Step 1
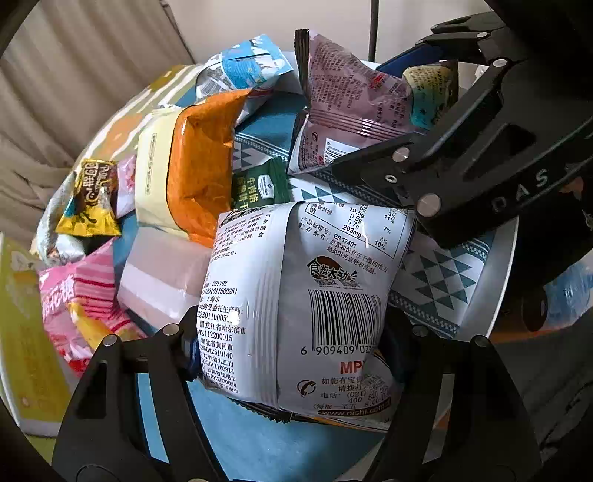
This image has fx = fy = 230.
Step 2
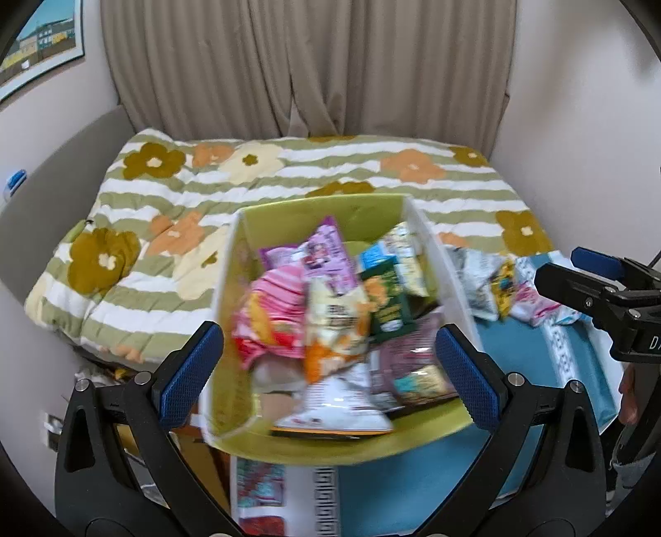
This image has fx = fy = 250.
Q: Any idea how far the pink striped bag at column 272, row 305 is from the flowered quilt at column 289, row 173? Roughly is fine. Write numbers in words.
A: Eight hundred twelve millimetres
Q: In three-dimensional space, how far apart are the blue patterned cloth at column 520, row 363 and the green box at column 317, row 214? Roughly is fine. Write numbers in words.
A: Four hundred three millimetres
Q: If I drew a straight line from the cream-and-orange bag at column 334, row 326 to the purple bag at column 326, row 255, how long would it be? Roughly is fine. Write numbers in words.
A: One hundred twenty-four millimetres
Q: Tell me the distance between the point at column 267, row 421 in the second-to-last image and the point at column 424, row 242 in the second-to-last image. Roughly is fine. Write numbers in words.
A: One hundred fifty-six millimetres
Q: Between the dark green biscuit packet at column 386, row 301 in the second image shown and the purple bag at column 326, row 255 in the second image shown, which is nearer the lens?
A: The dark green biscuit packet
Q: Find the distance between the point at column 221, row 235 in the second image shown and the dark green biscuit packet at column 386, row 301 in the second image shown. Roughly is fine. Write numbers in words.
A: Five hundred ninety-nine millimetres
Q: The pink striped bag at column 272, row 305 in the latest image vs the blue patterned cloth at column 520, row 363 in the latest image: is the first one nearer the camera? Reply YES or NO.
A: YES
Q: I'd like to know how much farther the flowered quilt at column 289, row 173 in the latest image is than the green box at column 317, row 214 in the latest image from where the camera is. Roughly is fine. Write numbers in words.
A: Five hundred ninety-four millimetres
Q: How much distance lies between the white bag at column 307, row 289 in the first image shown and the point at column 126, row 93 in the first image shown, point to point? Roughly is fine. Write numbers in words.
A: One thousand four hundred twenty-eight millimetres
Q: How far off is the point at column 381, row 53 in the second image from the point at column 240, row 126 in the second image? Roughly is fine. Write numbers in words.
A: Eight hundred twenty-four millimetres
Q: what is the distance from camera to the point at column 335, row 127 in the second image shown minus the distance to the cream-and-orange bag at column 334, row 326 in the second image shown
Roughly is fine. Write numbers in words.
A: Nine hundred fifty-six millimetres
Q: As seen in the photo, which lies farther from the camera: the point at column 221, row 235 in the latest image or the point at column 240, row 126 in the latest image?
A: The point at column 240, row 126 in the latest image
